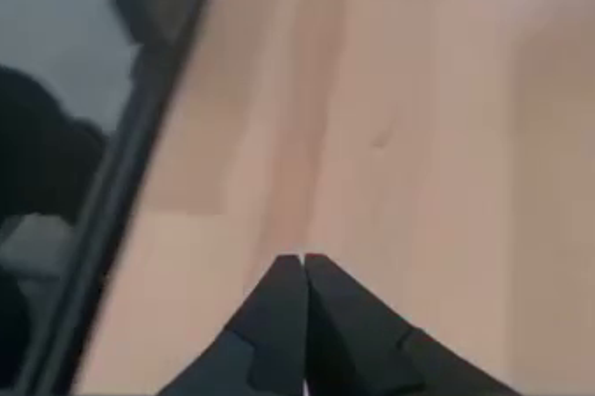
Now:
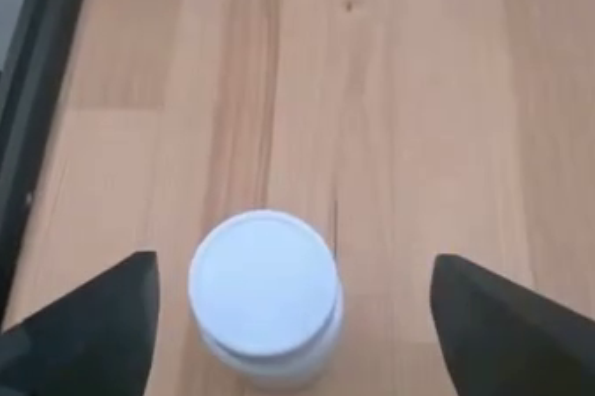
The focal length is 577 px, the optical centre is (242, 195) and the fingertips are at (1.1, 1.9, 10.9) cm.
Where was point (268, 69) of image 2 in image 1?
[307, 191]
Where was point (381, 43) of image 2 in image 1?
[401, 177]
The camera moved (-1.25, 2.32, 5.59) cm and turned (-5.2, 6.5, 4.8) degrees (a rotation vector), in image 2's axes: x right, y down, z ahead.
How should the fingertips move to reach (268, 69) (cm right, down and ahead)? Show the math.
In image 1: (307, 191)
Lens distortion: small
Without the rotation = (307, 191) rotated by (5.2, -6.5, -4.8) degrees = (239, 136)
Disparity in y = 136 − 69 = 67 px
Pixels from centre = 136 − 195 = -59 px
Depth = (focal length × move down − pixels from centre × move ahead) ÷ disparity = (577 × 2.32 − (-59) × 5.59) ÷ 67 = (1338.64 − (-329.81)) ÷ 67 = 1668.45 ÷ 67 = 24.9 cm
Right of the camera = (x − centre x) × depth ÷ focal length = (268 − 242) × 24.9 ÷ 577 = 1.1 cm
Down from the camera = (y − centre y) × depth ÷ focal length = (69 − 195) × 24.9 ÷ 577 = -5.4 cm
Offset = (right, down, depth) − fingertips = (1.1, -5.4, 24.9) − (1.1, 1.9, 10.9) = (0.0, -7.3, 14.0) cm
Between the fingers? no
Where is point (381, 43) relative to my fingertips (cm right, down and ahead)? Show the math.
In image 1: (401, 177)
Lens distortion: small
Without the rotation = (401, 177) rotated by (5.2, -6.5, -4.8) degrees = (329, 115)
Disparity in y = 115 − 43 = 72 px
Pixels from centre = 115 − 195 = -80 px
Depth = (focal length × move down − pixels from centre × move ahead) ÷ disparity = (577 × 2.32 − (-80) × 5.59) ÷ 72 = (1338.64 − (-447.2)) ÷ 72 = 1785.84 ÷ 72 = 24.8 cm
Right of the camera = (x − centre x) × depth ÷ focal length = (381 − 242) × 24.8 ÷ 577 = 6.0 cm
Down from the camera = (y − centre y) × depth ÷ focal length = (43 − 195) × 24.8 ÷ 577 = -6.5 cm
Offset = (right, down, depth) − fingertips = (6.0, -6.5, 24.8) − (1.1, 1.9, 10.9) = (4.9, -8.4, 13.9) cm
Between the fingers? no
